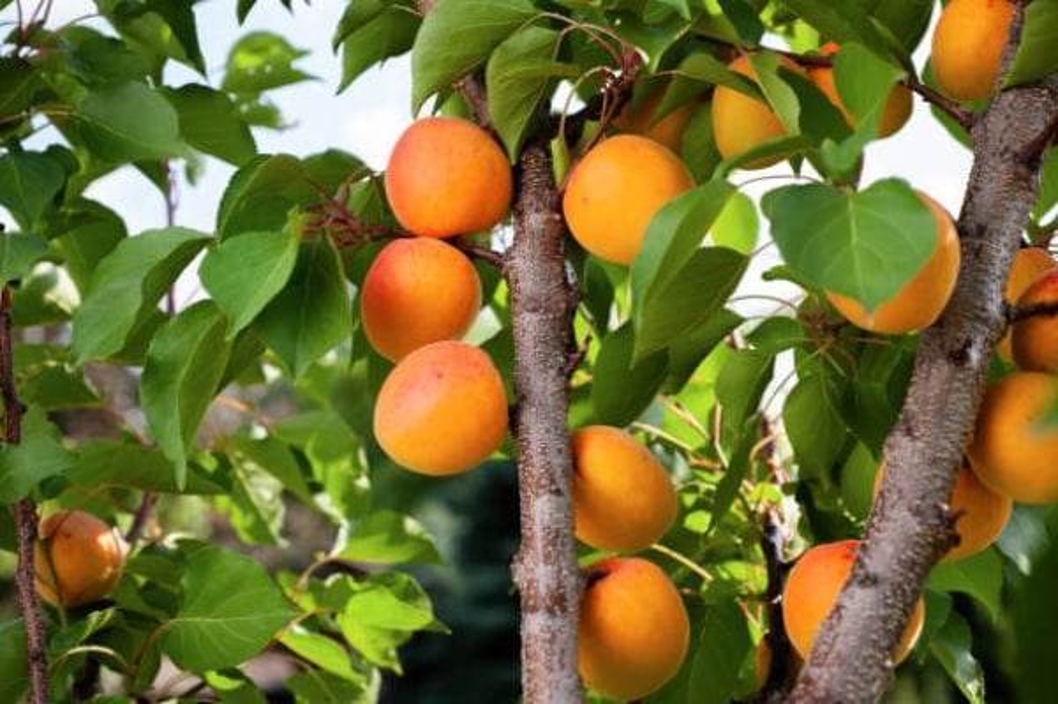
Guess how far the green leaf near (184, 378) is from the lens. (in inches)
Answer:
about 31.7 inches
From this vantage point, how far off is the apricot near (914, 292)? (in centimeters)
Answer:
about 70.6 centimeters
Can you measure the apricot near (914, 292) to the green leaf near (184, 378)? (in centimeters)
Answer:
about 28.8 centimeters
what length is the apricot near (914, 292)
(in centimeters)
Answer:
about 4.4 centimeters
